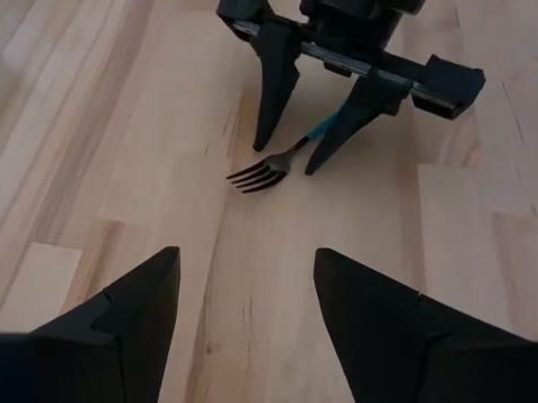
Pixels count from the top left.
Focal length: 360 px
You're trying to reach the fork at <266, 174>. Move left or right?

right

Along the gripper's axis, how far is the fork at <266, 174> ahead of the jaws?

6.6 in

